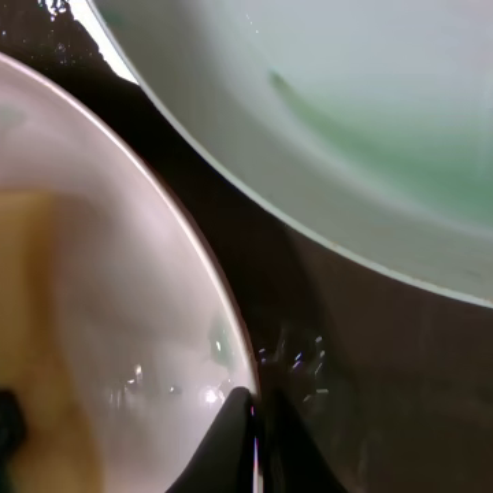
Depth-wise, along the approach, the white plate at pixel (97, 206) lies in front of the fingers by 3.4 cm.
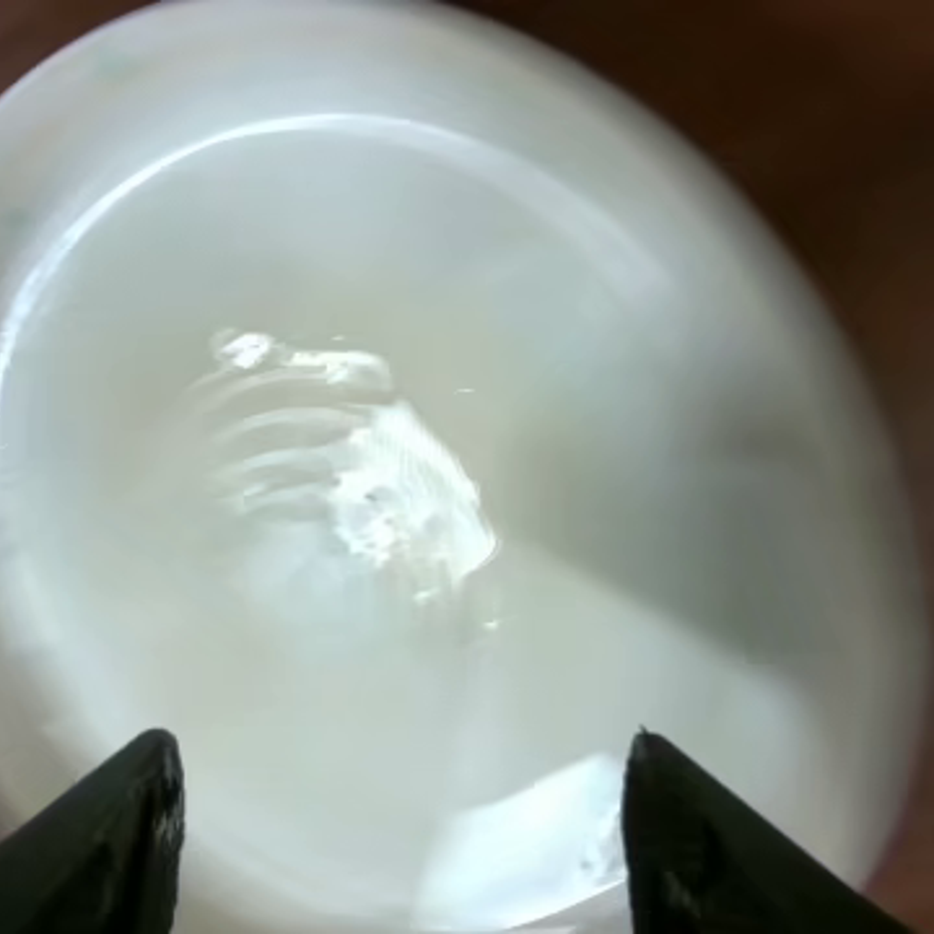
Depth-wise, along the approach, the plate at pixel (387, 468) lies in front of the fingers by 7.2 cm.
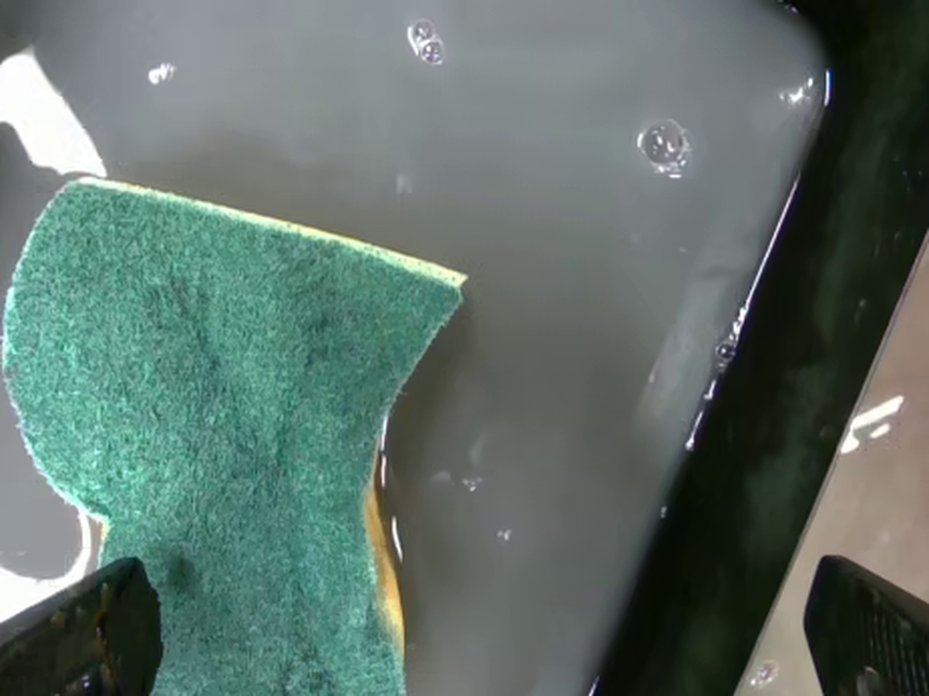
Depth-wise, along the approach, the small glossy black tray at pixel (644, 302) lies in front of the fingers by 8.2 cm.
